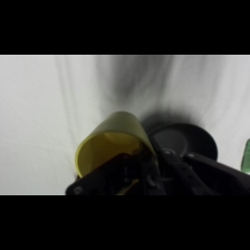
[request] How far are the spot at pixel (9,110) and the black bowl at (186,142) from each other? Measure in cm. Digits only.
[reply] 43.3
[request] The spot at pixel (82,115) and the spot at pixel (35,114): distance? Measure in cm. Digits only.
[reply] 11.3
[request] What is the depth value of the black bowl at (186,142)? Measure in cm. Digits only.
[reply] 32.9
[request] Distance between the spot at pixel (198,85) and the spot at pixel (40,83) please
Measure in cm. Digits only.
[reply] 34.1
